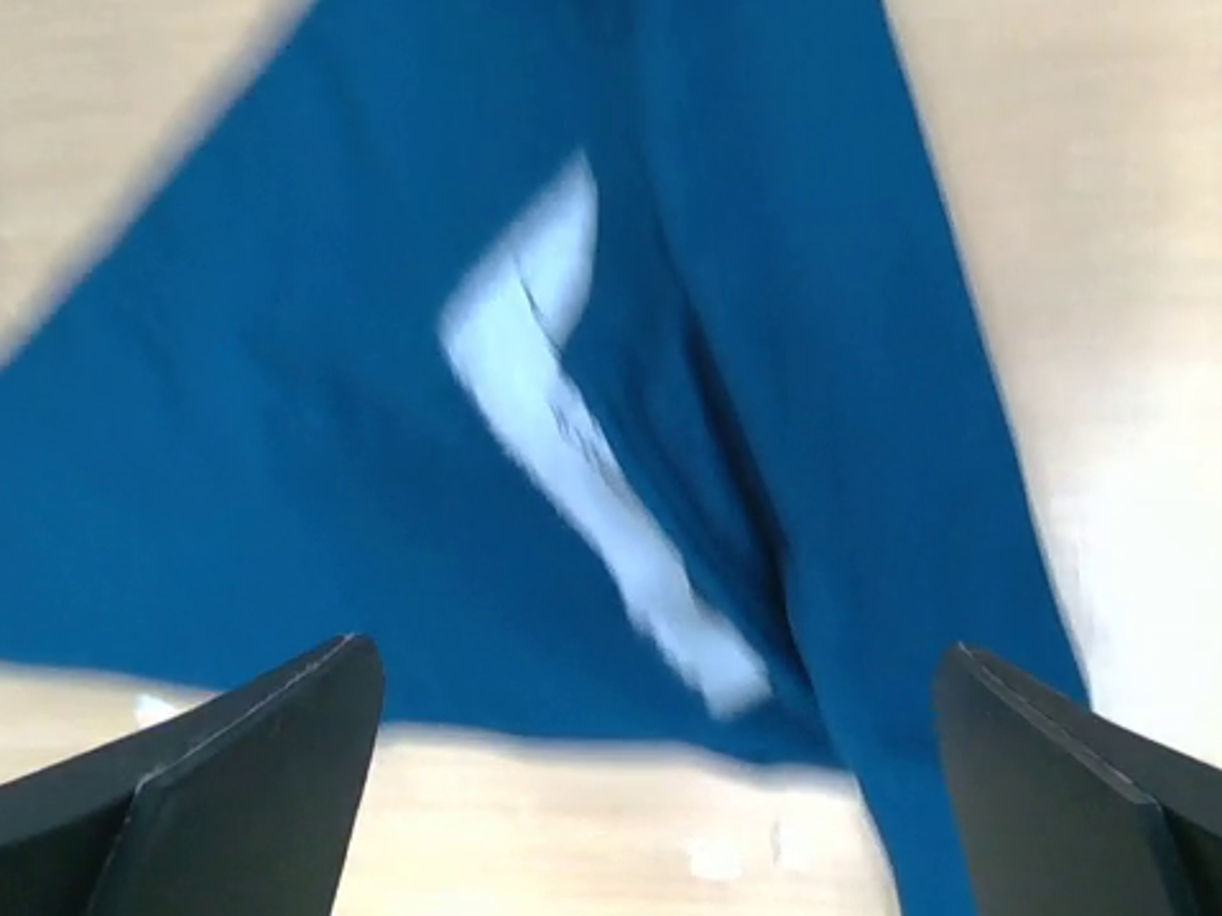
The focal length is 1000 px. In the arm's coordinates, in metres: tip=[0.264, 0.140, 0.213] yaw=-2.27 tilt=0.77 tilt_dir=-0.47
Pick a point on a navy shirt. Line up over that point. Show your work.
Navy shirt: at (307, 473)
Going straight down, the gripper lands at: (785, 528)
Gap right in the image ≈ -0.180 m
Gap up in the image ≈ 0.016 m
Image right, in the arm's axes = (cos(yaw), sin(yaw)) = (cos(-2.27), sin(-2.27)) = (-0.644, -0.765)
Image up, in the arm's axes = (-sin(yaw), cos(yaw)) = (0.765, -0.644)
Move = gap right × image right + gap up × image up = -0.180 × (-0.644, -0.765) + 0.016 × (0.765, -0.644) = (0.128, 0.127) m
Goal = tip + move = (0.264, 0.140) + (0.128, 0.127) = (0.392, 0.267) m
Distance to move = √(0.128² + 0.127²) = 0.180 m
Already lined up (within 0.02 m)? 0.180 ≥ 0.02, so no
